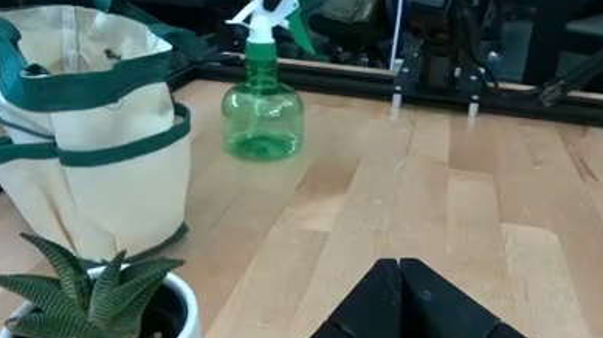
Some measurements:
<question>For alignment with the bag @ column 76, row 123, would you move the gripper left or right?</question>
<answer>left</answer>
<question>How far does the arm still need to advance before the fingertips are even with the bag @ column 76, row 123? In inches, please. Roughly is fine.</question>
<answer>6 in</answer>
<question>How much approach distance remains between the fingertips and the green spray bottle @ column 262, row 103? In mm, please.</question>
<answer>404 mm</answer>
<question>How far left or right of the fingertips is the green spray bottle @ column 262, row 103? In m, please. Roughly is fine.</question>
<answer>left: 0.10 m</answer>
